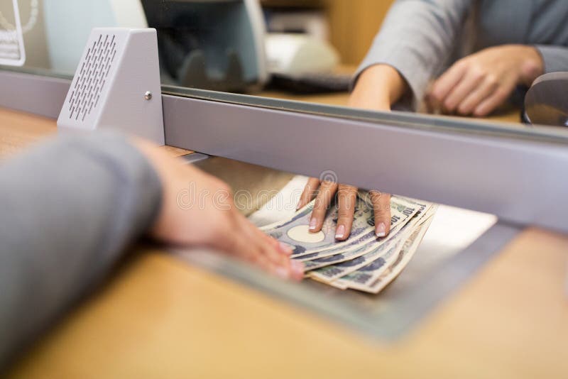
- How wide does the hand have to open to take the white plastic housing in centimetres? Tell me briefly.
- The white plastic housing: about 10.7 cm.
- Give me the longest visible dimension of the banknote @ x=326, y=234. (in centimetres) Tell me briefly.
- Looks like 16.3 cm.
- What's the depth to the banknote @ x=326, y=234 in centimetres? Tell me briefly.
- It's 74.6 cm away.
